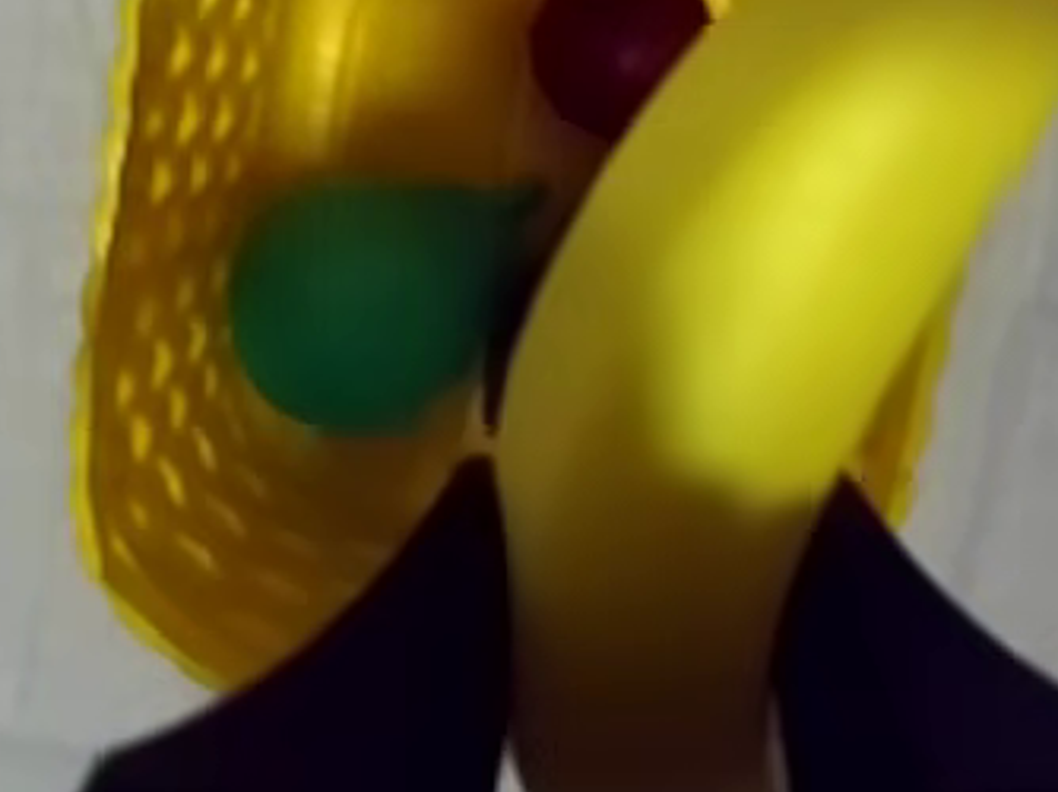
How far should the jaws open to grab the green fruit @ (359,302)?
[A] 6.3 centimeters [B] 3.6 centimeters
[A]
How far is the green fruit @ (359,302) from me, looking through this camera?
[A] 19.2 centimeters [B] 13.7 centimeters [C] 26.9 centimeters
[C]
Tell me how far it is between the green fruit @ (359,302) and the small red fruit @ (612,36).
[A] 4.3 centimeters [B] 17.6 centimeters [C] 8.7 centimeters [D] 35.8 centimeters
[C]
